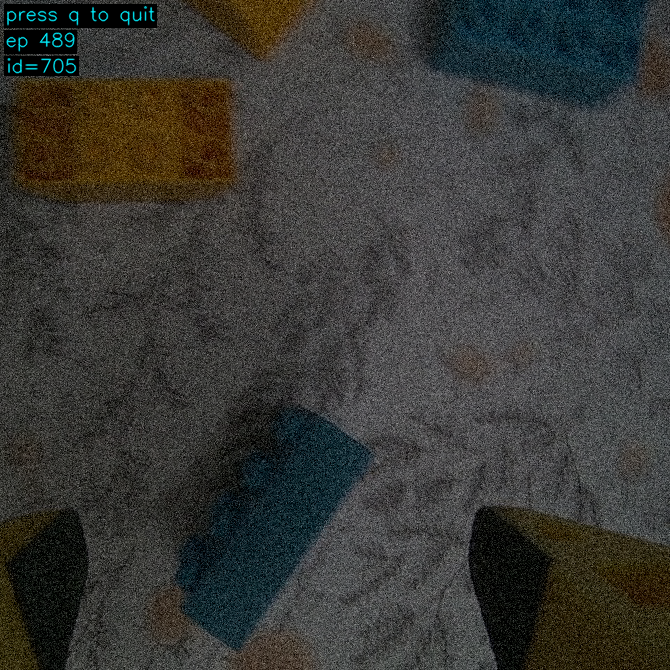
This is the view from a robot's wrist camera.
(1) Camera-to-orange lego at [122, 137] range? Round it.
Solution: 0.16 m.
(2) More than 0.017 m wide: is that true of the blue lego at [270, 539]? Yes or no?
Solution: Yes.
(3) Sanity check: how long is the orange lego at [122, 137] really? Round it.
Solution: 0.06 m.
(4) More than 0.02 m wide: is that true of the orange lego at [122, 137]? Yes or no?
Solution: Yes.
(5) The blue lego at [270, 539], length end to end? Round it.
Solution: 0.06 m.
